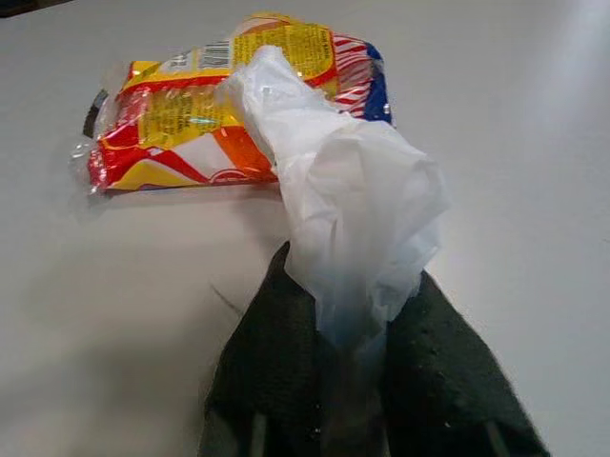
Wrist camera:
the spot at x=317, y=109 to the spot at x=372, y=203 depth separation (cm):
2.8
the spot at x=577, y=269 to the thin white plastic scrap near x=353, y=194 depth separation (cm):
4.5
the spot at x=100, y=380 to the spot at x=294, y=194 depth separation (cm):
2.7
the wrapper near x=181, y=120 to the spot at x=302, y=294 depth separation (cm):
8.2
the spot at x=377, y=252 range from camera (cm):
6.9
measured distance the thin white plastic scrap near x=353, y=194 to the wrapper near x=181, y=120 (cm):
10.2
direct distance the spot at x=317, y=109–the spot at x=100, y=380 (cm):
9.2
